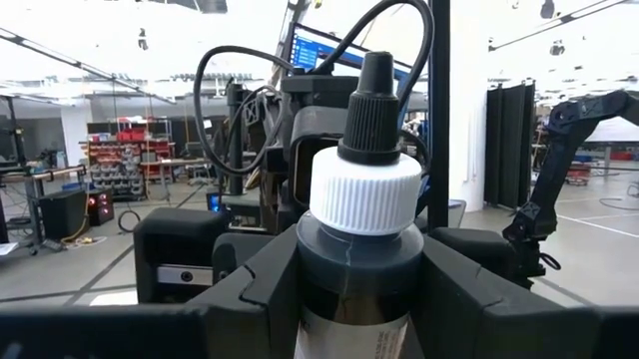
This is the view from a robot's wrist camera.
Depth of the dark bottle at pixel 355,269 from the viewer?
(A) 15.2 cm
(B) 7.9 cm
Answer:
(B) 7.9 cm
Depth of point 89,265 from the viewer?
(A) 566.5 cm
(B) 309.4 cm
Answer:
(B) 309.4 cm
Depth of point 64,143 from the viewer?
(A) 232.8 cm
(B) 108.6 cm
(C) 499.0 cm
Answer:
(C) 499.0 cm
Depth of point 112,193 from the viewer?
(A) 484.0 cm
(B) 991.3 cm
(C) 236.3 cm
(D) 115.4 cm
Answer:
(A) 484.0 cm
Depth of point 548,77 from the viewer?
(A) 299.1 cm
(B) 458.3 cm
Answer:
(B) 458.3 cm
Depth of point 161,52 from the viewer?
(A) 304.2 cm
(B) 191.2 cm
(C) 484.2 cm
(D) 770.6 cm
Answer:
(C) 484.2 cm
